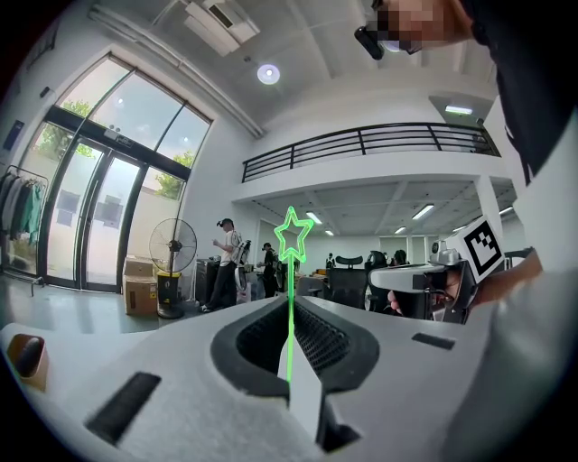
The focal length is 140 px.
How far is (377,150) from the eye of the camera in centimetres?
217.3

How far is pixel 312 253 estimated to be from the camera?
637.6cm

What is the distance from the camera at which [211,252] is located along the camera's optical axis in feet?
9.667

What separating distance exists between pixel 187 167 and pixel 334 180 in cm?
323.4

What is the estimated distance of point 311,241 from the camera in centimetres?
652.3

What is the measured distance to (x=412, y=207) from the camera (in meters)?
3.155

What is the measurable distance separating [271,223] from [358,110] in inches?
175.73

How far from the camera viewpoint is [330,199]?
142.11 inches

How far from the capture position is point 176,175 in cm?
237.4

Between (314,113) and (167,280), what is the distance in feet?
16.768

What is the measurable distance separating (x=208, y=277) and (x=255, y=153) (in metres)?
3.702

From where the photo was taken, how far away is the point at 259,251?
4.495 m

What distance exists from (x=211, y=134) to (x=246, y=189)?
1782 millimetres

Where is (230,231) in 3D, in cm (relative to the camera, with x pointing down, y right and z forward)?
(4.0, -99.2, 221.5)

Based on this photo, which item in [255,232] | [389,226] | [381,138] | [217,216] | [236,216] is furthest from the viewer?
[389,226]

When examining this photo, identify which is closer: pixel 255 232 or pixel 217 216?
pixel 217 216

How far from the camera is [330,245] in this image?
6.099 m

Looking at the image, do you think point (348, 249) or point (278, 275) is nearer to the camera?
point (278, 275)

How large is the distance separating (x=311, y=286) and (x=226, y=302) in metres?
1.600

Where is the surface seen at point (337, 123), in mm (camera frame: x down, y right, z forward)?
(-2580, 1170, 2714)

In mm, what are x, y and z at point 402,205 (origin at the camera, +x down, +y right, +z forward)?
(-679, 3211, 3186)

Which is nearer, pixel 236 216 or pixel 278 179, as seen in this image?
pixel 278 179

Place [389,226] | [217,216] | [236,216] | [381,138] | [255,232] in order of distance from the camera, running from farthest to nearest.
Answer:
1. [389,226]
2. [255,232]
3. [236,216]
4. [217,216]
5. [381,138]
